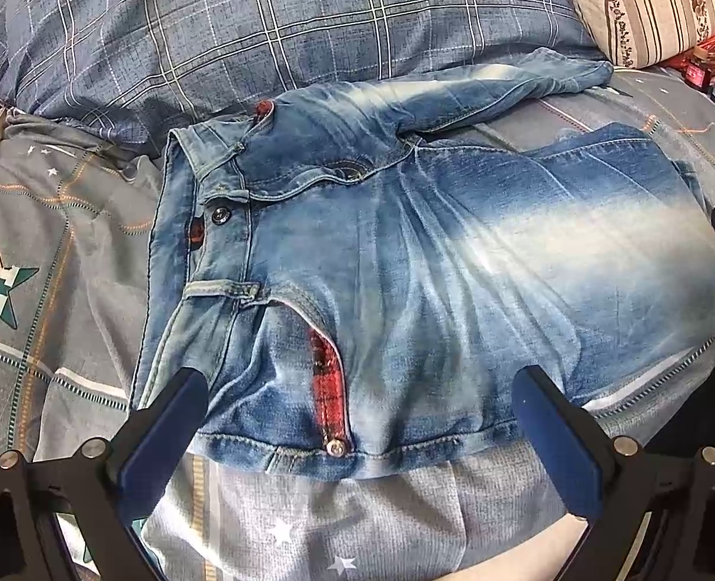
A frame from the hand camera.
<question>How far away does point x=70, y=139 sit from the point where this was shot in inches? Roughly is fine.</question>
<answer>Point x=70, y=139 sits about 15 inches away.</answer>
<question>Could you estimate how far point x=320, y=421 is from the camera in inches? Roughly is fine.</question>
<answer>Estimated at 7 inches.</answer>
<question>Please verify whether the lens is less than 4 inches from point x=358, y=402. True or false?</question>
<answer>false</answer>
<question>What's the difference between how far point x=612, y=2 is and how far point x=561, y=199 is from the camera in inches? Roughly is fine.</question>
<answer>4 inches farther.</answer>
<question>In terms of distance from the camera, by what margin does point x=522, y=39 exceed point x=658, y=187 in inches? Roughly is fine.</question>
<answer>Approximately 9 inches.</answer>
